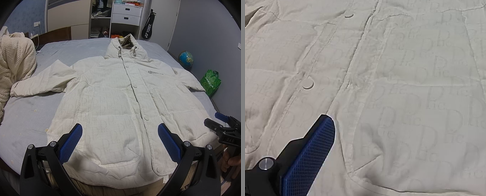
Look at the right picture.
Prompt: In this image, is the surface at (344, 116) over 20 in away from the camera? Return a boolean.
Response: False

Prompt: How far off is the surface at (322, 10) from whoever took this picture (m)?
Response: 0.374 m.

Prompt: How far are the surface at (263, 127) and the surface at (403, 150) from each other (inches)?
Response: 6.7 in.

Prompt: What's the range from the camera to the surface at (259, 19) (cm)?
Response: 39.8 cm.

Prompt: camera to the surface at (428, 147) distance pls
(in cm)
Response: 16.5 cm.

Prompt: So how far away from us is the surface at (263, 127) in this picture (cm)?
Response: 24.4 cm.

